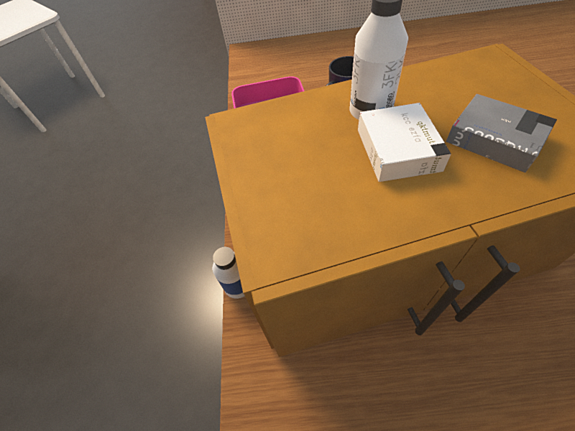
Prompt: the depth at the bottle at 227,272 (inches)?
Response: 18.3

Prompt: Checking: how far is the box at 402,142 from my camera right now (inches)?
Response: 14.1

Prompt: distance camera the spot at 262,110
Answer in inches.
Response: 18.0

Prompt: Tell me the distance from the viewpoint to the spot at 338,80. Answer in inches.
Response: 26.9

Prompt: Does the camera see the spot at 374,136 from a shorter distance than the spot at 277,64? Return a boolean.
Response: true

Prompt: How far does the bottle at 227,272 sit from the box at 402,142 (inches)?
Response: 11.3

